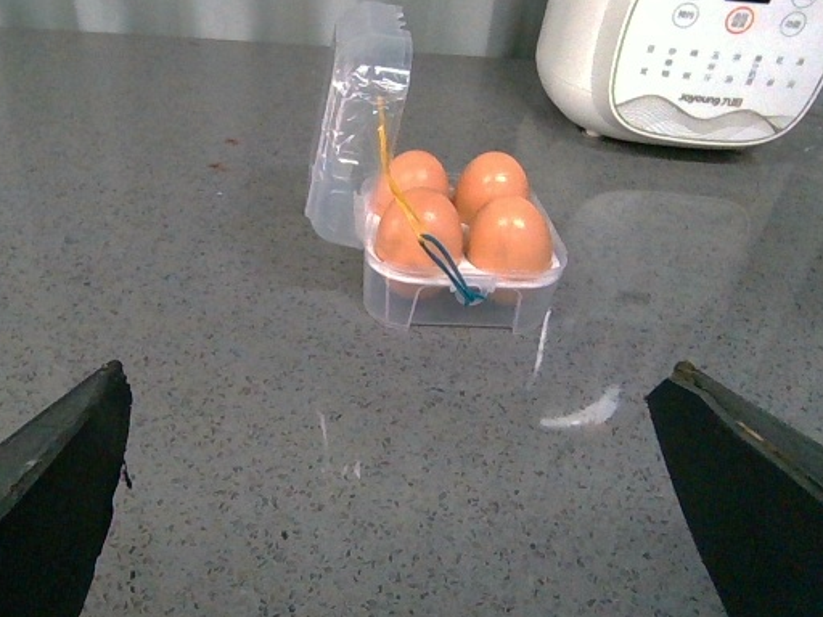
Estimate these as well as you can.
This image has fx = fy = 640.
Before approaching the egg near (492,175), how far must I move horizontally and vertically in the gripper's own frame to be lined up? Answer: right 7.7 centimetres; down 6.8 centimetres
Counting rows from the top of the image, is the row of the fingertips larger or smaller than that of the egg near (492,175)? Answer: larger
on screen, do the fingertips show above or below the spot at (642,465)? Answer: above
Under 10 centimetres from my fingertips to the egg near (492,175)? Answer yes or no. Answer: no
